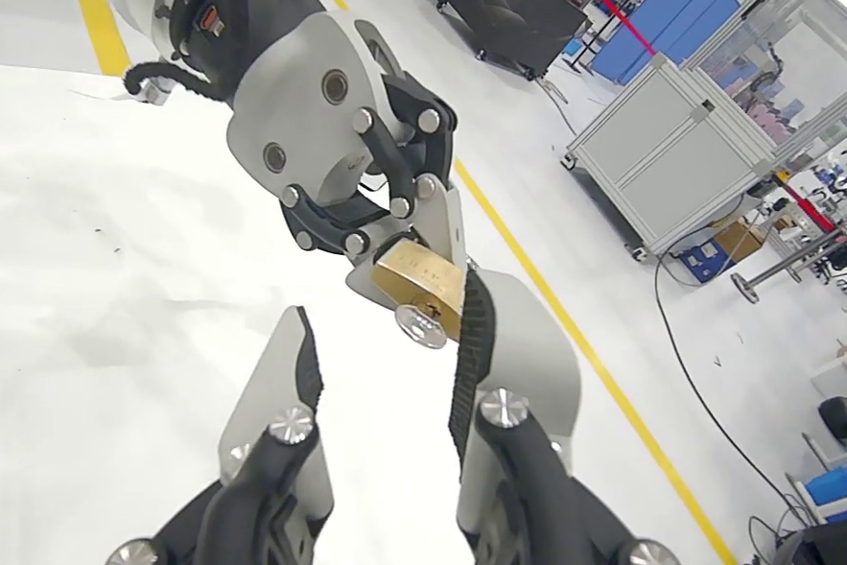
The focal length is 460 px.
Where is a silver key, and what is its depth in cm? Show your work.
Location: (422, 323)
Opposite edges: (395, 310), (444, 343)
Apparent span = sqrt((444 - 395)^2 + (343 - 310)^2) = 59 px
Real span ≈ 2.3 cm
Depth = focal length * real span / apparent span = 460 * 2.3 / 59 = 17.9 cm
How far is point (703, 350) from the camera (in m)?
2.556
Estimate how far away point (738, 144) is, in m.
2.312
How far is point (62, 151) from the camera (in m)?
0.397
